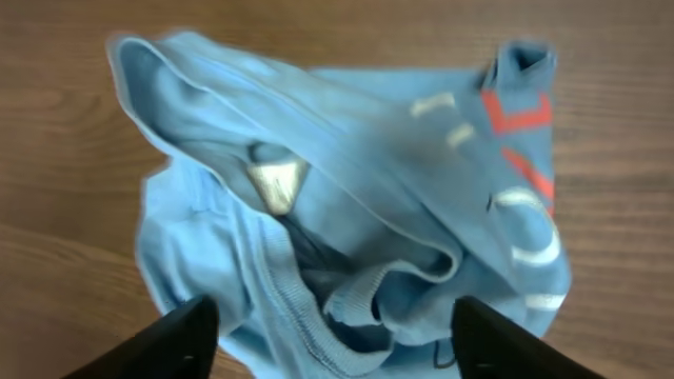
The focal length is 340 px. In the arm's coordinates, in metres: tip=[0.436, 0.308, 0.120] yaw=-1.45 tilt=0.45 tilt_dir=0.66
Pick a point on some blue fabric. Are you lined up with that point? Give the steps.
Blue fabric: at (413, 227)
Spot straight below the gripper: (370, 252)
Offset right in the image: about 0.021 m
Offset up in the image: about 0.015 m
Image right, in the arm's axes = (cos(yaw), sin(yaw)) = (cos(-1.45), sin(-1.45)) = (0.121, -0.993)
Image up, in the arm's axes = (-sin(yaw), cos(yaw)) = (0.993, 0.121)
Move = offset right * image right + offset up * image up = 0.021 * (0.121, -0.993) + 0.015 * (0.993, 0.121) = (0.017, -0.019) m
New position = tip + move = (0.436, 0.308) + (0.017, -0.019) = (0.453, 0.289) m
Distance to move = sqrt(0.017^2 + (-0.019)^2) = 0.025 m
Lined up (within 0.02 m)? 0.025 >= 0.02, so no
